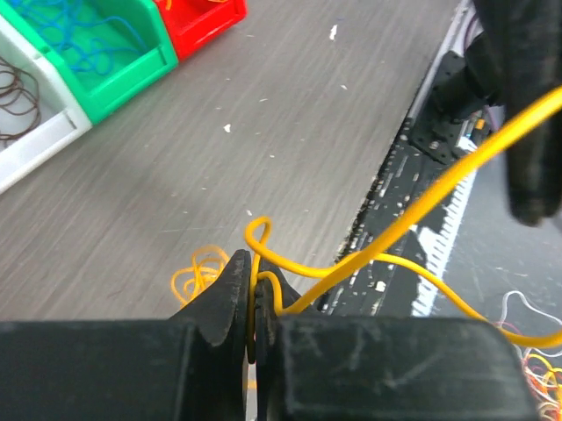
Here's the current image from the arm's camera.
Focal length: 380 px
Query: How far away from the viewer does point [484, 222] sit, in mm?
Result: 550mm or so.
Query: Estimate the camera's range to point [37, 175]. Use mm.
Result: I'd say 363mm.
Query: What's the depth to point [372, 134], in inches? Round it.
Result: Its depth is about 21in.
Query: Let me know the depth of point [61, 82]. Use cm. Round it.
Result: That's 33cm.
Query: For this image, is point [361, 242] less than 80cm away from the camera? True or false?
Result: true
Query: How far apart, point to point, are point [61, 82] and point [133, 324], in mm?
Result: 372mm
